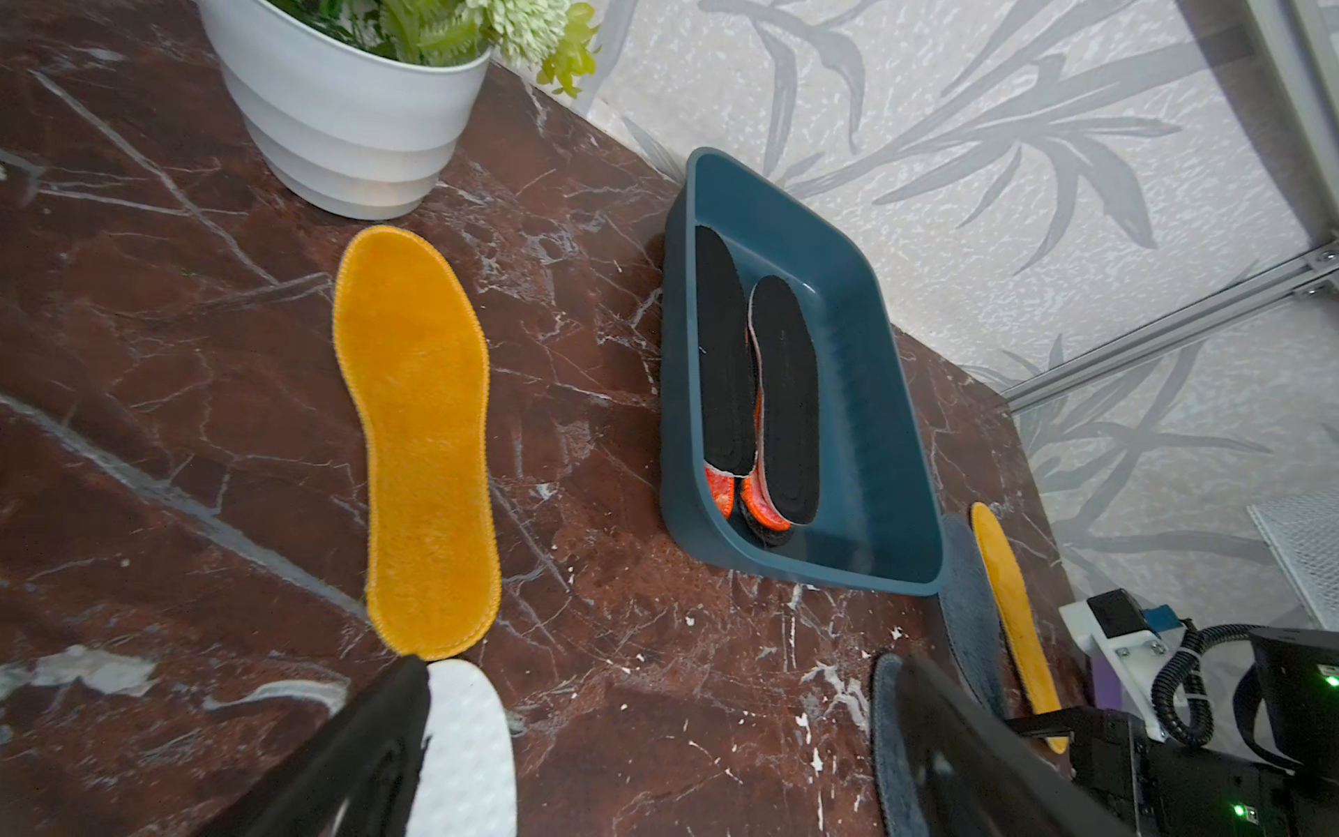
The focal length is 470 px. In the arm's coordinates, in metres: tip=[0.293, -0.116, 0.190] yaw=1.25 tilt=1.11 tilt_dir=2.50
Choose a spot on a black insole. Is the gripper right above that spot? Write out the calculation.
Black insole: pixel (722, 309)
Spot straight below the gripper: (464, 703)
Offset right in the picture: about 0.141 m
Offset up in the picture: about 0.271 m
Picture right, in the arm's axes = (cos(yaw), sin(yaw)) = (cos(1.25), sin(1.25)) = (0.315, 0.949)
Picture up, in the arm's axes = (-sin(yaw), cos(yaw)) = (-0.949, 0.315)
Move = offset right * picture right + offset up * picture up = 0.141 * (0.315, 0.949) + 0.271 * (-0.949, 0.315) = (-0.213, 0.219) m
New position = tip + move = (0.293, -0.116) + (-0.213, 0.219) = (0.080, 0.103) m
Length of the move = sqrt((-0.213)^2 + 0.219^2) = 0.305 m
Lined up (within 0.02 m)? 0.305 >= 0.02, so no
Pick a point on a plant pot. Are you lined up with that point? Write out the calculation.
Plant pot: pixel (356, 120)
Spot straight below the gripper: (464, 703)
Offset right in the picture: about -0.117 m
Offset up in the picture: about 0.223 m
Picture right, in the arm's axes = (cos(yaw), sin(yaw)) = (cos(1.25), sin(1.25)) = (0.315, 0.949)
Picture up, in the arm's axes = (-sin(yaw), cos(yaw)) = (-0.949, 0.315)
Move = offset right * picture right + offset up * picture up = -0.117 * (0.315, 0.949) + 0.223 * (-0.949, 0.315) = (-0.248, -0.041) m
New position = tip + move = (0.293, -0.116) + (-0.248, -0.041) = (0.045, -0.157) m
Length of the move = sqrt((-0.248)^2 + (-0.041)^2) = 0.251 m
Lined up (within 0.02 m)? 0.251 >= 0.02, so no
